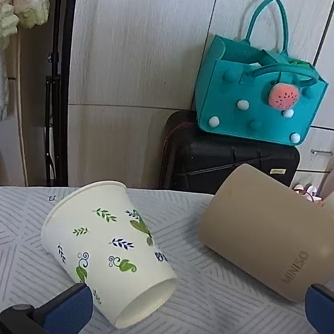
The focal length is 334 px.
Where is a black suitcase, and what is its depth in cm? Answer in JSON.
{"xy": [227, 157], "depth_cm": 79.4}
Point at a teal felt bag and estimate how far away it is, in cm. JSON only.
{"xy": [258, 99], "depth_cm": 72.7}
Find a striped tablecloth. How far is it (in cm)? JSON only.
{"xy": [218, 326], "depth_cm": 22.7}
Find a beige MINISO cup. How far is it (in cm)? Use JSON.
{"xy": [274, 232], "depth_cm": 22.8}
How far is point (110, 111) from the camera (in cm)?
86.5
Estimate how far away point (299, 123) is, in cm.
79.5
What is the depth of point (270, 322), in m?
0.238
